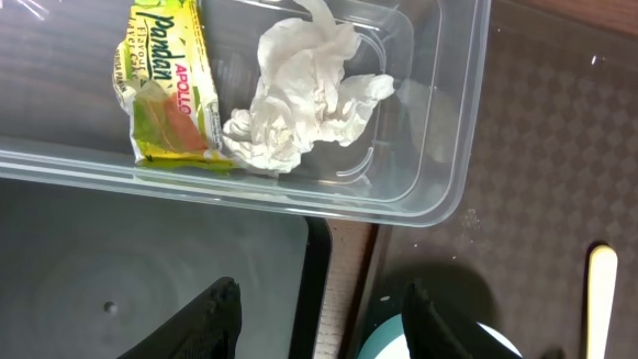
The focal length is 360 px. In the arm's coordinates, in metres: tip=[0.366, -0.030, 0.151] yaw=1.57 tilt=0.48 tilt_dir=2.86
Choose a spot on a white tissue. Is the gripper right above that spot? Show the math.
White tissue: at (311, 108)
Going straight down, the gripper lands at: (286, 219)
Gap right in the image: about 0.011 m
Gap up in the image: about 0.070 m
Image right, in the arm's axes = (cos(yaw), sin(yaw)) = (cos(1.57), sin(1.57)) = (0.001, 1.000)
Image up, in the arm's axes = (-sin(yaw), cos(yaw)) = (-1.000, 0.001)
Move = gap right * image right + gap up * image up = 0.011 * (0.001, 1.000) + 0.070 * (-1.000, 0.001) = (-0.070, 0.011) m
Goal = tip + move = (0.366, -0.030) + (-0.070, 0.011) = (0.296, -0.019) m
Distance to move = sqrt((-0.070)^2 + 0.011^2) = 0.071 m
Lined up (within 0.02 m)? 0.071 >= 0.02, so no
